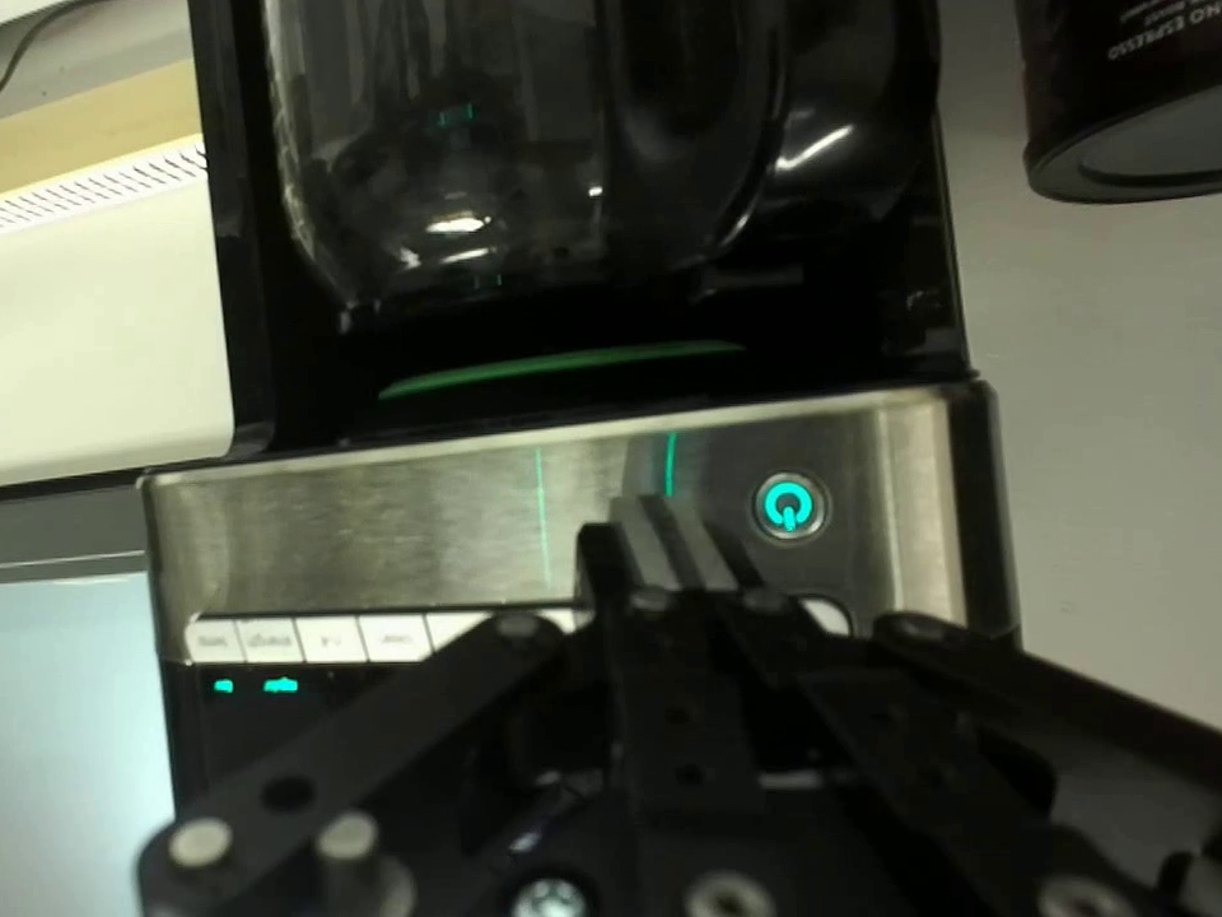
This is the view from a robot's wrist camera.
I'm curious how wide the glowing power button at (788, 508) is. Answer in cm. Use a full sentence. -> The glowing power button at (788, 508) has a width of 1.2 cm.
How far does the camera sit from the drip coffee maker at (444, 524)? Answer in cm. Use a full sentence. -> The estimated depth of the drip coffee maker at (444, 524) from the camera is 19.3 cm.
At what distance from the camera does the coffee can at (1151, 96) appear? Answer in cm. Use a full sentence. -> The coffee can at (1151, 96) has a depth from the camera of 24.3 cm.
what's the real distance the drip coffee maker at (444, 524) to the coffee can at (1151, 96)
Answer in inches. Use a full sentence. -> The real-world distance between the drip coffee maker at (444, 524) and the coffee can at (1151, 96) is approximately 8.6 in.
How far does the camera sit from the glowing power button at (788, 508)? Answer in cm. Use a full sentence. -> The range from the camera to the glowing power button at (788, 508) is 16.4 cm.
